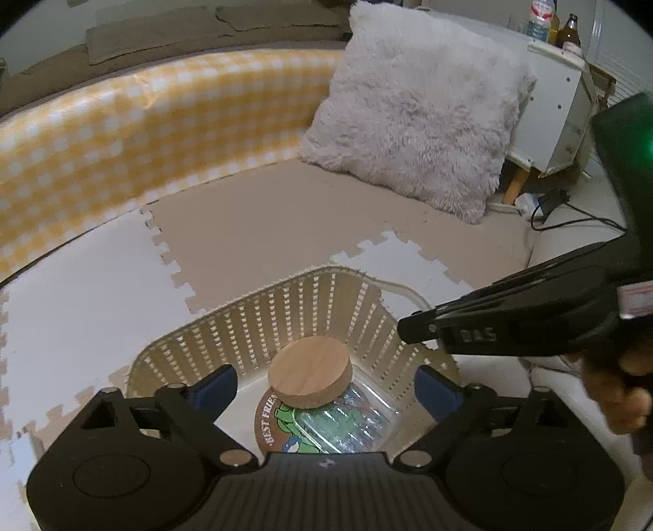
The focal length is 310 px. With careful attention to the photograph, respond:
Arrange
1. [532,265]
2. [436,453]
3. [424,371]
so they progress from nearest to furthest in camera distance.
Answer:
[436,453]
[424,371]
[532,265]

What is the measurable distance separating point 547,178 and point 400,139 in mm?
384

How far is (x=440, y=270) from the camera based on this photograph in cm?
39.0

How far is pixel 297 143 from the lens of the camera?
0.557 m

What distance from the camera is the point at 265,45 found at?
3.770 ft

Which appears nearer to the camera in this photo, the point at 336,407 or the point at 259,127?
the point at 336,407

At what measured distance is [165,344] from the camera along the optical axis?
0.581ft

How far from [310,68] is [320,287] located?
0.441m

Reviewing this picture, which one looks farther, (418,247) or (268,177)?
(268,177)

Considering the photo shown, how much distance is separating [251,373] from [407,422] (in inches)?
5.55

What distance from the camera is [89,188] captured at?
33.1cm

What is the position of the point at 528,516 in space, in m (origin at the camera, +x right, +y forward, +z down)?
(0.037, 0.035, 0.040)

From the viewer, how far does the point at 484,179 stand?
17.24 inches

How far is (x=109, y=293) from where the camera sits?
0.309 m

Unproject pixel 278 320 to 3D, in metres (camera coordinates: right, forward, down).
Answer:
(-0.037, 0.239, 0.018)

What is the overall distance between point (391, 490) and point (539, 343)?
0.250 ft

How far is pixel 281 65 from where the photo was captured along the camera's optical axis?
15.53 inches

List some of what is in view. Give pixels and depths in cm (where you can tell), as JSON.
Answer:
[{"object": "clear glass jar", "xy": [347, 420]}, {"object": "fluffy white cushion", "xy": [416, 110], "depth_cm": 40.1}, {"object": "black cable", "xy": [571, 220]}, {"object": "beige slatted plastic basket", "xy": [261, 322], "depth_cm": 22.8}, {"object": "round wooden lid", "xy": [311, 376], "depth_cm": 22.7}]
